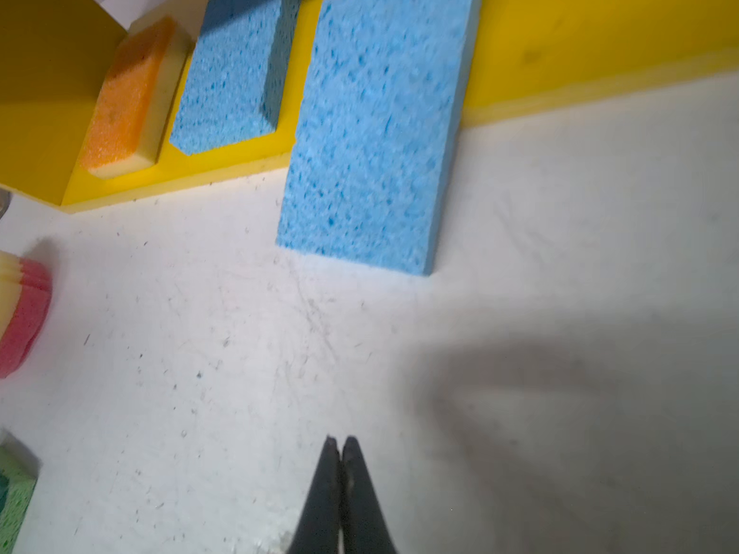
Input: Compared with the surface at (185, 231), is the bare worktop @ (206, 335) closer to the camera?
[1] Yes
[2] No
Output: 1
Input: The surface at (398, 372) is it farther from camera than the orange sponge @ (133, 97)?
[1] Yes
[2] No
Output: 2
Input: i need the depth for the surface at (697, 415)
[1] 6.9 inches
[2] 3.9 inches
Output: 2
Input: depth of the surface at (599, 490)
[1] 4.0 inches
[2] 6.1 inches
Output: 1
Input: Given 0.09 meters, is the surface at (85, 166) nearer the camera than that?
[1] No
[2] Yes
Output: 1
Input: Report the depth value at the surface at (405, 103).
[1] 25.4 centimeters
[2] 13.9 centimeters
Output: 2
